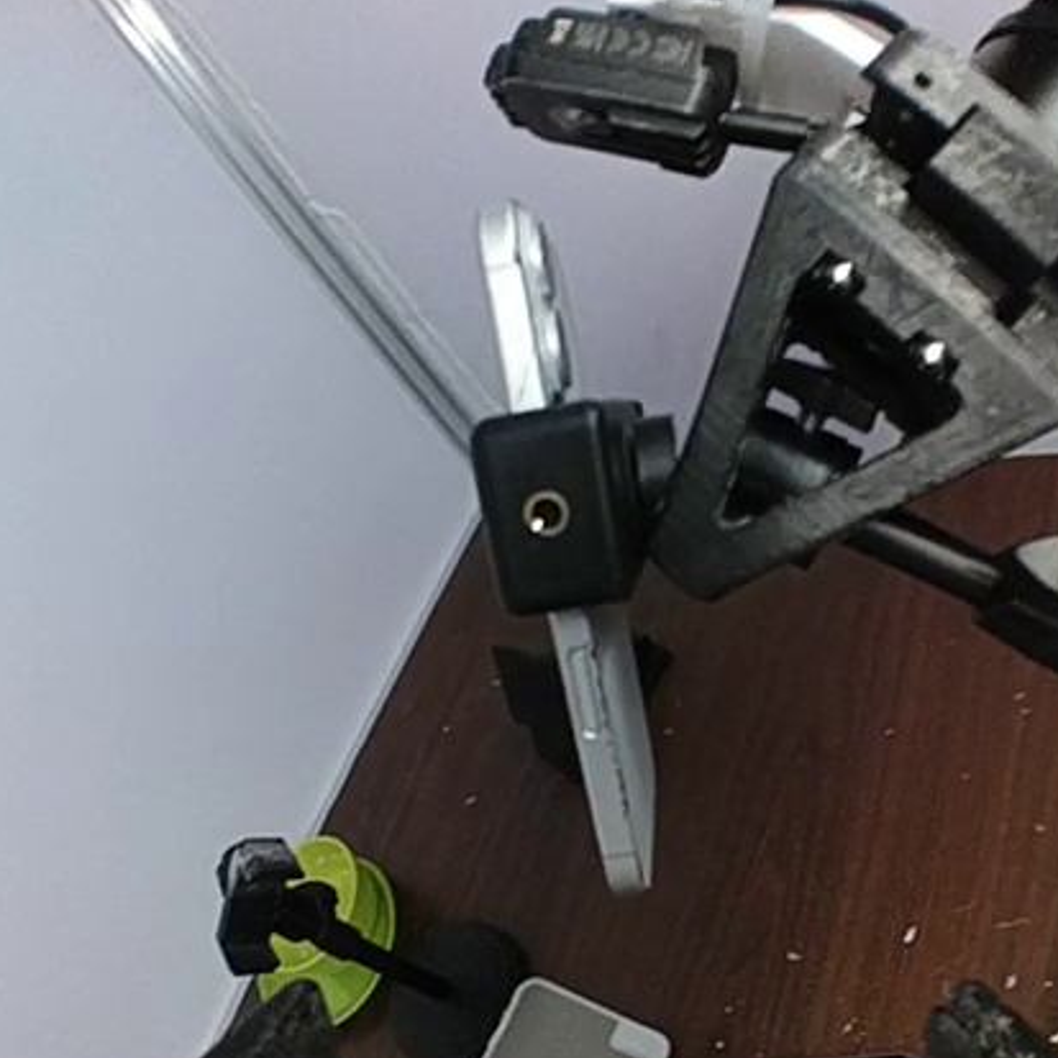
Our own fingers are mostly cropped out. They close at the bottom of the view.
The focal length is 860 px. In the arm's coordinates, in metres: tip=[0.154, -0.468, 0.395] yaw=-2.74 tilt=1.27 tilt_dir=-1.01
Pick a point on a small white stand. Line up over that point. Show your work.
Small white stand: at (572, 1056)
Where the gripper would land: below the picture
Error right in the picture ≈ -0.201 m
Error up in the picture ≈ 0.097 m
Picture right, in the arm's axes = (cos(yaw), sin(yaw)) = (cos(-2.74), sin(-2.74)) = (-0.920, -0.391)
Picture up, in the arm's axes = (-sin(yaw), cos(yaw)) = (0.391, -0.920)
Move = error right × picture right + error up × picture up = -0.201 × (-0.920, -0.391) + 0.097 × (0.391, -0.920) = (0.223, -0.011) m
Target = tip + move = (0.154, -0.468) + (0.223, -0.011) = (0.377, -0.479) m
Length of the move = √(0.223² + (-0.011)²) = 0.223 m
Lined up to begin with (within 0.02 m)? 0.223 ≥ 0.02, so no
